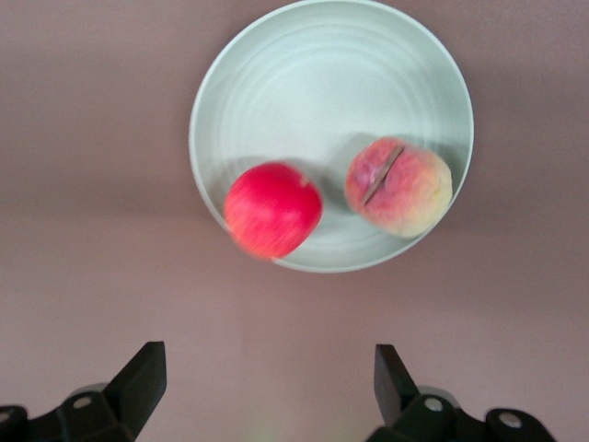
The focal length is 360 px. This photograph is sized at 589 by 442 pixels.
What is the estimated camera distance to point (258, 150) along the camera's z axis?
12.23 inches

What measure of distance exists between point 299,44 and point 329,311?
27.0cm

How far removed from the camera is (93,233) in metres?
0.363

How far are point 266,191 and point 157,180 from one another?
0.427 ft

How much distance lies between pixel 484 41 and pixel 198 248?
0.309 m

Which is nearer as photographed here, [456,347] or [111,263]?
[111,263]

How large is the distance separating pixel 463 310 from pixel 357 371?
0.149m

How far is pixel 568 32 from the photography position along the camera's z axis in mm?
260

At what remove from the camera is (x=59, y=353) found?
1.483 feet

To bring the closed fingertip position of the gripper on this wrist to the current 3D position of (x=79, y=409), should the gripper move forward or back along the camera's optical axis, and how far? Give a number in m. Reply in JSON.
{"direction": "back", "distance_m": 0.062}

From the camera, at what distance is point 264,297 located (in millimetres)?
393

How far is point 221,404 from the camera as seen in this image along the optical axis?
48.6 centimetres

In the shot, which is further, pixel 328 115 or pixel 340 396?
pixel 340 396

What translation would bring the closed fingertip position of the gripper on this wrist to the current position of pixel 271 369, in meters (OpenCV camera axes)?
(-0.022, 0.126, 0.284)

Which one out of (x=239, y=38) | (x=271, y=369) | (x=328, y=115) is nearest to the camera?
(x=239, y=38)

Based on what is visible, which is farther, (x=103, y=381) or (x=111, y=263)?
(x=103, y=381)

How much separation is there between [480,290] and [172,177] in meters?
0.334

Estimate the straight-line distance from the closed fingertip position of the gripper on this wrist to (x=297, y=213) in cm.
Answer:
12.0

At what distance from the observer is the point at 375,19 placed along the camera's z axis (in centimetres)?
24.9

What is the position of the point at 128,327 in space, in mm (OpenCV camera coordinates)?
(-202, 126, 424)

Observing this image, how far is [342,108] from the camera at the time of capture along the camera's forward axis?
29.1cm

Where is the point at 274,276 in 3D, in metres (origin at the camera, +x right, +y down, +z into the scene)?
(-0.024, 0.058, 0.379)

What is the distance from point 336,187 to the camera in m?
0.325

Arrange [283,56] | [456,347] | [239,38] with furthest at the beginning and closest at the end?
[456,347], [283,56], [239,38]

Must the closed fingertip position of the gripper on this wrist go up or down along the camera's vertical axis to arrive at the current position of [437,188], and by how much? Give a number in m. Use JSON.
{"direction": "up", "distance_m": 0.084}

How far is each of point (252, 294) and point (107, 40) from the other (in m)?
0.269

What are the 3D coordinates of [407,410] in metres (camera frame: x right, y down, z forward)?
(0.032, 0.054, 0.102)
